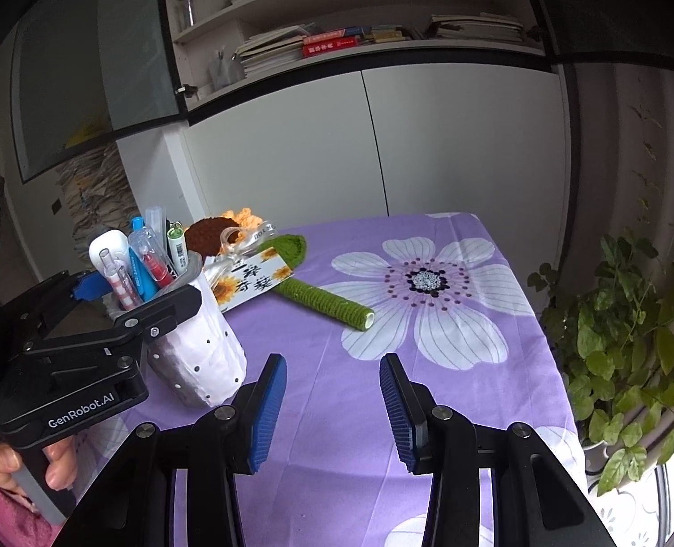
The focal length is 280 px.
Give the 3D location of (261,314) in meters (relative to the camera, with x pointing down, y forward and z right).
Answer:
(0.047, 0.311, -0.088)

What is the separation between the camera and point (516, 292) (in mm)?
249

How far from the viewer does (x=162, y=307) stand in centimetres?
11.5

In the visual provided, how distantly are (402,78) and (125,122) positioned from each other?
649mm

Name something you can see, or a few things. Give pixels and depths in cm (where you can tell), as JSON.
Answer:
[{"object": "paper tag", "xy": [256, 283], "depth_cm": 31.8}, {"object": "purple tablecloth", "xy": [337, 341], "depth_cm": 25.1}, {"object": "green stem", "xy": [328, 301], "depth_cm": 27.4}, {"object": "leafy plant", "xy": [628, 341]}]

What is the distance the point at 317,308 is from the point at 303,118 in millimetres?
516

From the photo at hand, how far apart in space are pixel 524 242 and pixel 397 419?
0.776m

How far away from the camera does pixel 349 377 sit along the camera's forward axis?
0.212 meters

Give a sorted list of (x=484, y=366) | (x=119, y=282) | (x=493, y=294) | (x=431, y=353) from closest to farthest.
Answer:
(x=119, y=282)
(x=484, y=366)
(x=431, y=353)
(x=493, y=294)

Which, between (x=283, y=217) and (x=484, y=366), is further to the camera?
(x=283, y=217)

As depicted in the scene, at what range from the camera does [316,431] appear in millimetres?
173

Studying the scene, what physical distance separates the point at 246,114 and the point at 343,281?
21.45 inches

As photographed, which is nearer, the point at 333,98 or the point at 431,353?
the point at 431,353

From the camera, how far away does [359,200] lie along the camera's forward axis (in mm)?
683

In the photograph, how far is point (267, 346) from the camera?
0.263m

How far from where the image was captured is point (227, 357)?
6.72 inches

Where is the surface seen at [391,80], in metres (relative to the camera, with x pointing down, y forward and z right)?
(-0.439, 0.506, 0.122)

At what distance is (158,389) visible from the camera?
0.229 m
